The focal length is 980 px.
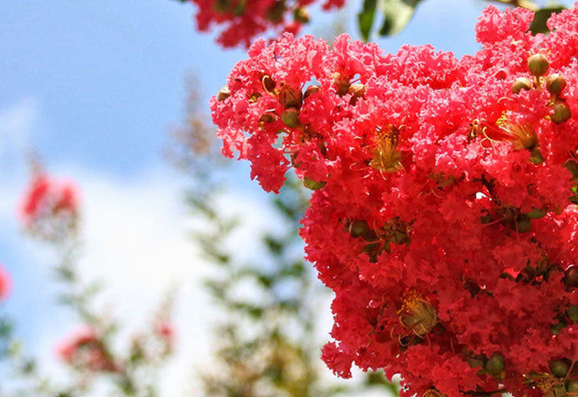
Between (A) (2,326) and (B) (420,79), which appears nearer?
(B) (420,79)

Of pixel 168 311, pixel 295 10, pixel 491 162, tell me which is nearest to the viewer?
pixel 491 162

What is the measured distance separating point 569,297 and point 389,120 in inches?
14.0

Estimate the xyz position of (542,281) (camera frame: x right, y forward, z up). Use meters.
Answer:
(0.36, 1.38, -0.12)

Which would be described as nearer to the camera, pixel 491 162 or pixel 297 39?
pixel 491 162

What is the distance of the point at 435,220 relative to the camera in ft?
4.56

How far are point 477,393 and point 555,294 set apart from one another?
218 mm

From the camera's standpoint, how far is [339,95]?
1.46m

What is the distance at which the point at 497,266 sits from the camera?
1.37m

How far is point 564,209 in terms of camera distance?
1344 millimetres

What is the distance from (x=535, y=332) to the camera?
1.35 metres

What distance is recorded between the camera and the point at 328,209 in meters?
1.48

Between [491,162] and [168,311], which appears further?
[168,311]

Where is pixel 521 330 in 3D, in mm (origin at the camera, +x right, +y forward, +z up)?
(331, 1383, -188)

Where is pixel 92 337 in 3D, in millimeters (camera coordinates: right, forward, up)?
(-1072, 5548, -755)

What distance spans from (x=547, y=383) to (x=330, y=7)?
1692 millimetres

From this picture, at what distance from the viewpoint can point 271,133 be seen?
4.90 ft

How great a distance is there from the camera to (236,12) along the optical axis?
282cm

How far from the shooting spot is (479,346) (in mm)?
1403

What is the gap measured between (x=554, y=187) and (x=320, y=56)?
0.41m

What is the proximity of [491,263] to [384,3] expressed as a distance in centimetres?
150

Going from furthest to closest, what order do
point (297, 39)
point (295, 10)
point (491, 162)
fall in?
point (295, 10) → point (297, 39) → point (491, 162)

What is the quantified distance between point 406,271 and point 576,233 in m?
0.25
